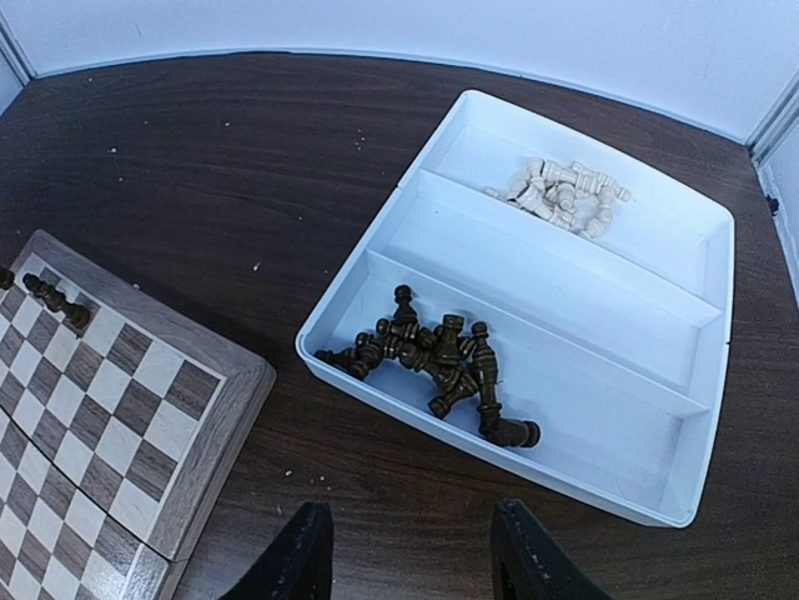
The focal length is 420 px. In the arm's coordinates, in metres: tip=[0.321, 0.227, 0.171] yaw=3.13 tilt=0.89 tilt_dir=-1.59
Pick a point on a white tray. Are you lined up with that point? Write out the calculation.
White tray: at (608, 325)
Where the gripper would land if lowered straight down: (409, 509)
Offset right in the picture ≈ 0.149 m
Offset up in the picture ≈ 0.118 m
Picture right, in the arm's axes = (cos(yaw), sin(yaw)) = (cos(3.13), sin(3.13)) = (-1.000, 0.012)
Picture up, in the arm's axes = (-sin(yaw), cos(yaw)) = (-0.012, -1.000)
Move = offset right · picture right + offset up · picture up = 0.149 · (-1.000, 0.012) + 0.118 · (-0.012, -1.000) = (-0.150, -0.116) m
New position = tip + move = (0.321, 0.227) + (-0.150, -0.116) = (0.171, 0.111) m
Distance to move = √((-0.150)² + (-0.116)²) = 0.190 m
Lined up (within 0.02 m)? 0.190 ≥ 0.02, so no
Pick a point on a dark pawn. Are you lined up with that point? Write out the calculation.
Dark pawn: at (406, 315)
Where the gripper would land if lowered straight down: (409, 509)
Offset right in the picture ≈ 0.000 m
Offset up in the picture ≈ 0.122 m
Picture right, in the arm's axes = (cos(yaw), sin(yaw)) = (cos(3.13), sin(3.13)) = (-1.000, 0.012)
Picture up, in the arm's axes = (-sin(yaw), cos(yaw)) = (-0.012, -1.000)
Move = offset right · picture right + offset up · picture up = 0.000 · (-1.000, 0.012) + 0.122 · (-0.012, -1.000) = (-0.001, -0.122) m
New position = tip + move = (0.321, 0.227) + (-0.001, -0.122) = (0.320, 0.105) m
Distance to move = √((-0.001)² + (-0.122)²) = 0.122 m
Lined up (within 0.02 m)? 0.122 ≥ 0.02, so no
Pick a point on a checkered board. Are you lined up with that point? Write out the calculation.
Checkered board: at (120, 446)
Where the gripper would land if lowered straight down: (409, 509)
Offset right in the picture ≈ -0.185 m
Offset up in the picture ≈ 0.023 m
Picture right, in the arm's axes = (cos(yaw), sin(yaw)) = (cos(3.13), sin(3.13)) = (-1.000, 0.012)
Picture up, in the arm's axes = (-sin(yaw), cos(yaw)) = (-0.012, -1.000)
Move = offset right · picture right + offset up · picture up = -0.185 · (-1.000, 0.012) + 0.023 · (-0.012, -1.000) = (0.185, -0.025) m
New position = tip + move = (0.321, 0.227) + (0.185, -0.025) = (0.506, 0.202) m
Distance to move = √(0.185² + (-0.025)²) = 0.187 m
Lined up (within 0.02 m)? 0.187 ≥ 0.02, so no
